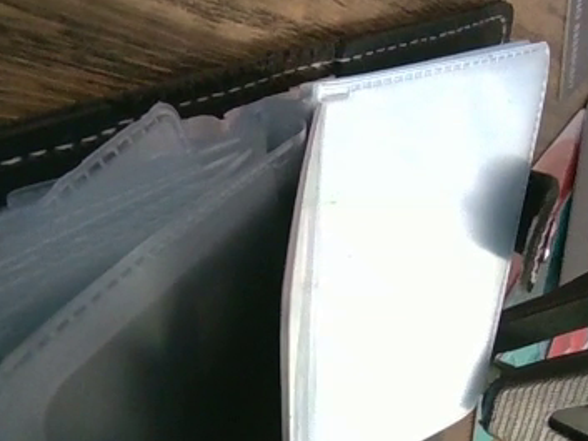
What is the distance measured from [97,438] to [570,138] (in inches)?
6.98

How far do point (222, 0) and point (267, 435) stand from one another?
69 millimetres

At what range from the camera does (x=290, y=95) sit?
0.098 m

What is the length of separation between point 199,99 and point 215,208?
0.015 m

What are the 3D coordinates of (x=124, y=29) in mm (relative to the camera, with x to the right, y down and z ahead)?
(-20, -22, 77)

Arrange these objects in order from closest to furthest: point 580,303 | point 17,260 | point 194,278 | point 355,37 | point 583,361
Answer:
point 17,260 → point 194,278 → point 355,37 → point 583,361 → point 580,303

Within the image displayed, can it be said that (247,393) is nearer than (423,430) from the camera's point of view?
Yes

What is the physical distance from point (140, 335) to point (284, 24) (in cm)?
4.9

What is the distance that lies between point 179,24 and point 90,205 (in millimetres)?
26

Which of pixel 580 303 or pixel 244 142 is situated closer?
pixel 244 142

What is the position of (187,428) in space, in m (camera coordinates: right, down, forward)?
(-0.015, 0.030, 0.091)

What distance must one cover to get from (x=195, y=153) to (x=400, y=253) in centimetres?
5.4

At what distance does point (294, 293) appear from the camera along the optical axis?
0.312 feet

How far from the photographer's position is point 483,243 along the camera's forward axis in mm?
143

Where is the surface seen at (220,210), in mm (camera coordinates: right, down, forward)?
(-10, -1, 86)

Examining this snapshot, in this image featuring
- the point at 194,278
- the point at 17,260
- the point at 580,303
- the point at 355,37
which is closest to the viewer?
the point at 17,260

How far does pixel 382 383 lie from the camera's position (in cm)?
13.9

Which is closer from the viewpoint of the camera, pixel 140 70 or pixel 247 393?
pixel 140 70

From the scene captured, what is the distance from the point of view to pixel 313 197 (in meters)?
0.100

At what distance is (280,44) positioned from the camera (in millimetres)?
97

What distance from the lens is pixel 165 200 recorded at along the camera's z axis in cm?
8.0

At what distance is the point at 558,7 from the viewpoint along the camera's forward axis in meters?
0.165

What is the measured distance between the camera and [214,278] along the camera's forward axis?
88 millimetres
